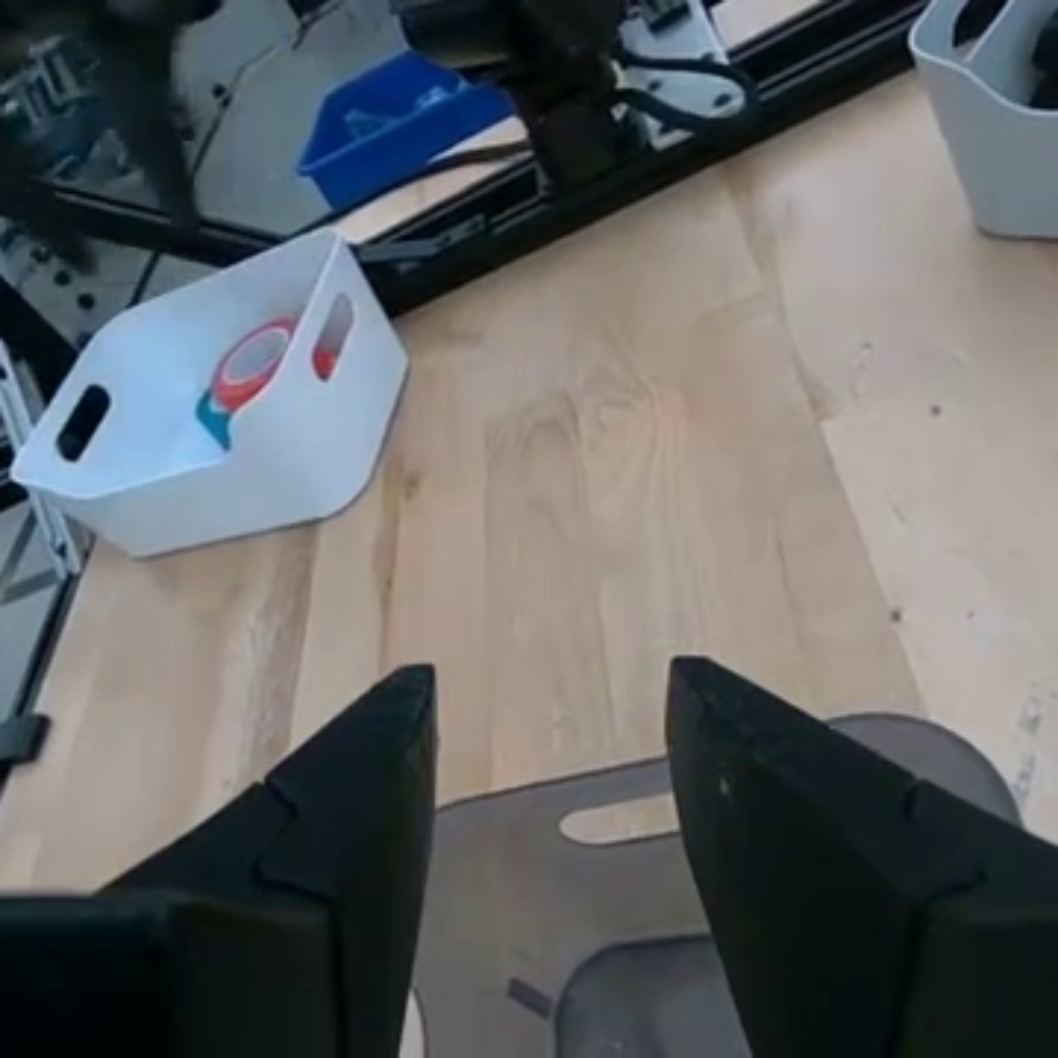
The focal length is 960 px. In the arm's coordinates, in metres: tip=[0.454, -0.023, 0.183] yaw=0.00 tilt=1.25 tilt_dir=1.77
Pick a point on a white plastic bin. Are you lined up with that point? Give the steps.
White plastic bin: at (168, 495)
Going straight down, the gripper lands: below the image
Error right in the image ≈ -0.247 m
Error up in the image ≈ 0.302 m
Image right, in the arm's axes = (cos(yaw), sin(yaw)) = (cos(0.00), sin(0.00)) = (1.000, 0.000)
Image up, in the arm's axes = (-sin(yaw), cos(yaw)) = (0.000, 1.000)
Move = error right · image right + error up · image up = -0.247 · (1.000, 0.000) + 0.302 · (0.000, 1.000) = (-0.247, 0.302) m
New position = tip + move = (0.454, -0.023) + (-0.247, 0.302) = (0.207, 0.279) m
Distance to move = √((-0.247)² + 0.302²) = 0.390 m
Lined up (within 0.02 m)? 0.390 ≥ 0.02, so no
